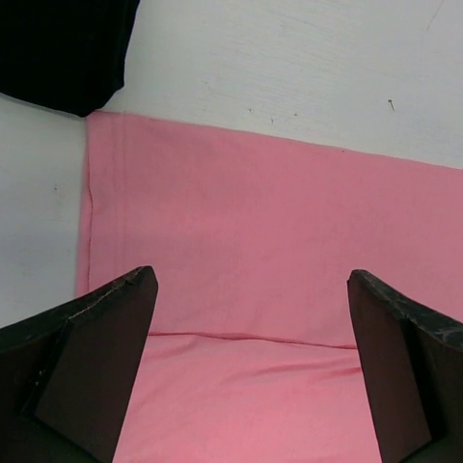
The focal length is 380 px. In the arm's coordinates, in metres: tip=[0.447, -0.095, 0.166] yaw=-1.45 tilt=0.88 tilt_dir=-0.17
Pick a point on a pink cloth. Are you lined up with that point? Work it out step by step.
Pink cloth: pixel (253, 226)
Spot straight below the gripper: (195, 248)
Error right in the picture ≈ 0.044 m
Error up in the picture ≈ 0.017 m
Picture right, in the arm's axes = (cos(yaw), sin(yaw)) = (cos(-1.45), sin(-1.45)) = (0.121, -0.993)
Picture up, in the arm's axes = (-sin(yaw), cos(yaw)) = (0.993, 0.121)
Move = error right × picture right + error up × picture up = 0.044 × (0.121, -0.993) + 0.017 × (0.993, 0.121) = (0.022, -0.042) m
Target = tip + move = (0.447, -0.095) + (0.022, -0.042) = (0.469, -0.137) m
Distance to move = √(0.022² + (-0.042)²) = 0.047 m
Lined up (within 0.02 m)? 0.047 ≥ 0.02, so no
